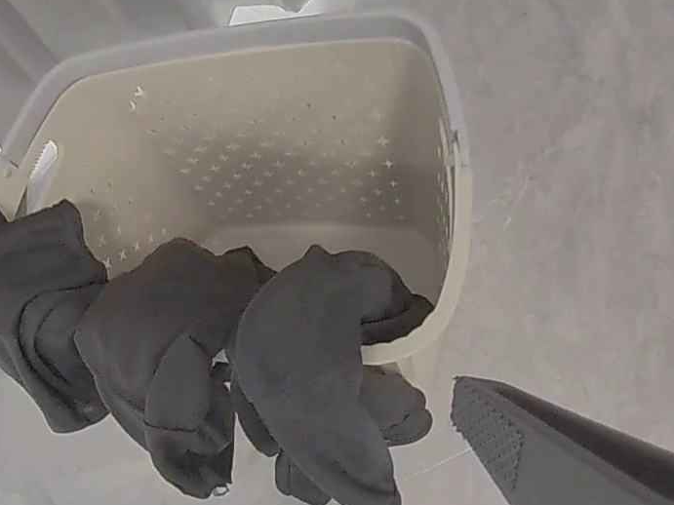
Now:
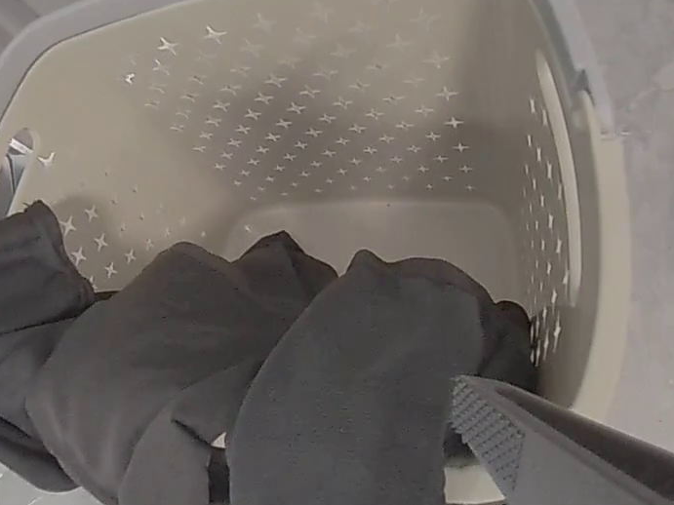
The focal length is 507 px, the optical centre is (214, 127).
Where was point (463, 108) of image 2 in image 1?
[395, 153]
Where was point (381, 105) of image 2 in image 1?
[333, 147]
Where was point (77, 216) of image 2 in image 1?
[87, 216]
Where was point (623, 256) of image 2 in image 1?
[465, 234]
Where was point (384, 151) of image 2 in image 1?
[333, 183]
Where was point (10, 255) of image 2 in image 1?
[44, 239]
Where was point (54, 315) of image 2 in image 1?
[84, 282]
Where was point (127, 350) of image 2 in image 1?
[152, 299]
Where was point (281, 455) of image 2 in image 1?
[268, 339]
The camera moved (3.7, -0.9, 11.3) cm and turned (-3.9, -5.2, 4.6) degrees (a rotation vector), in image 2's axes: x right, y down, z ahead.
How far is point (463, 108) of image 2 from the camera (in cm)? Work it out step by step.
In image 1: (395, 153)
Lens distortion: too large to triangulate
Depth ~ 35.0 cm
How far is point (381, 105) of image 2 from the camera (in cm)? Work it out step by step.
In image 1: (333, 147)
Lens distortion: small
Corrected for the turn = (333, 147) rotated by (3.9, 5.2, -4.6) degrees = (383, 101)
Shift in y = 101 - 105 = -4 px, too small to triangulate
Depth ~ 38.0 cm
